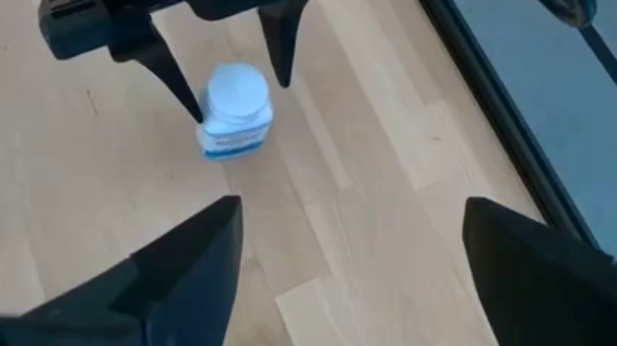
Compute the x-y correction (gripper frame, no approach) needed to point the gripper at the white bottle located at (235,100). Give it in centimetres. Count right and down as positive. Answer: -5.6, 3.1
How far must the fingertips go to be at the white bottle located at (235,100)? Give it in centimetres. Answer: 21.0
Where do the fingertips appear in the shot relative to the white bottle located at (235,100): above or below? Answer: below
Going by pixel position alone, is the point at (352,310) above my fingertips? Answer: no
